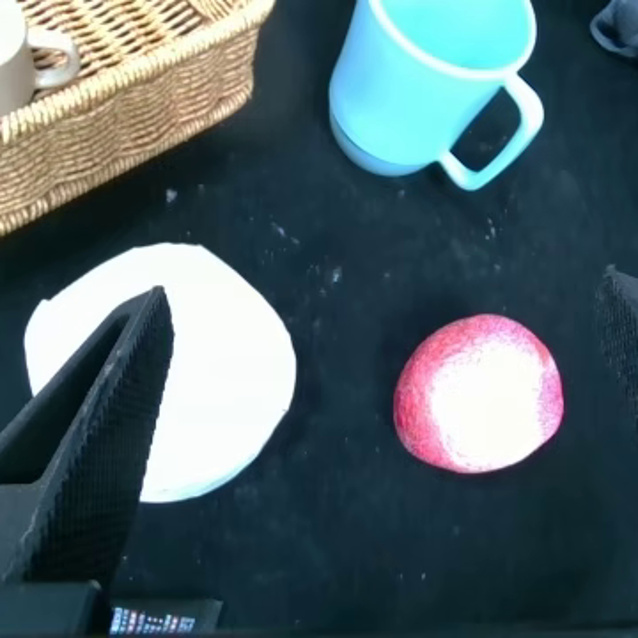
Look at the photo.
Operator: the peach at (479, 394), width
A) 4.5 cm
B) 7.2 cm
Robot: B
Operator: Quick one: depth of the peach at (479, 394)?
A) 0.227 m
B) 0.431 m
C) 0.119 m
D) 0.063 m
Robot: A
